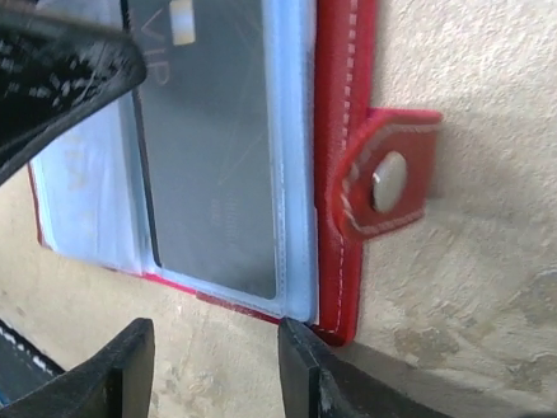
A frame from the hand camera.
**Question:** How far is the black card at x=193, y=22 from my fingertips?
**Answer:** 3.3 in, roughly.

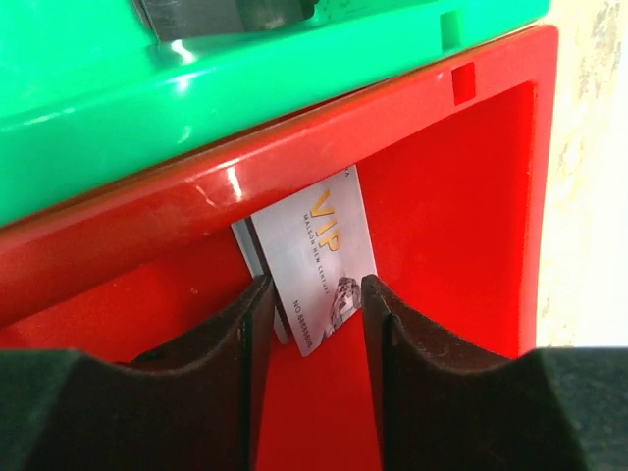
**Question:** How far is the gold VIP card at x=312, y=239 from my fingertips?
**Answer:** 0.6 in, roughly.

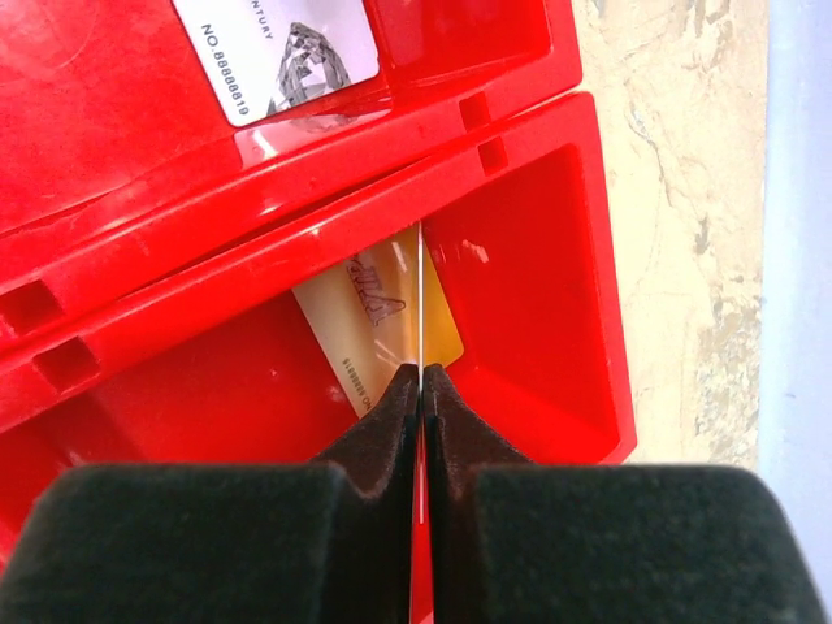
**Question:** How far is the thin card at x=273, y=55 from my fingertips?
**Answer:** 4.1 in, roughly.

